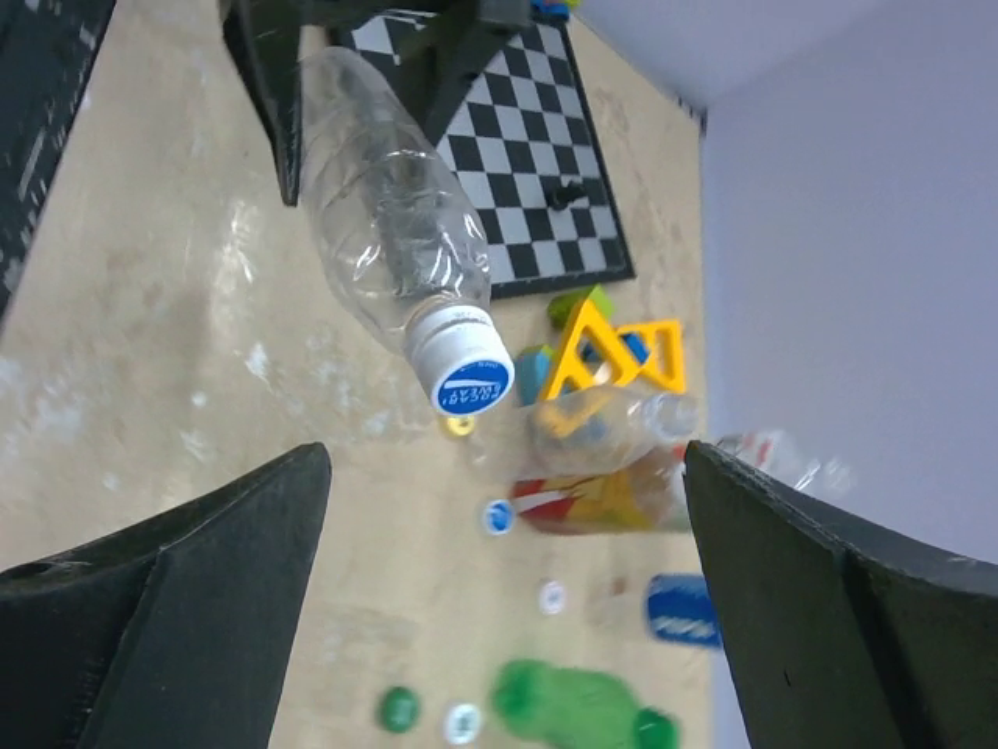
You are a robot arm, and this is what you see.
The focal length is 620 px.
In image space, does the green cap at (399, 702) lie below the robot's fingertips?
yes
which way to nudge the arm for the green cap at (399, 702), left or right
left
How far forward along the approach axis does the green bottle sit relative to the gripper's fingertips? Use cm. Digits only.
2
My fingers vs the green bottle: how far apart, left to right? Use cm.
4 to the right
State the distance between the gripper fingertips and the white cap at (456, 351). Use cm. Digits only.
5
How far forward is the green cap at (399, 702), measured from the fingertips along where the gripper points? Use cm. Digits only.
2
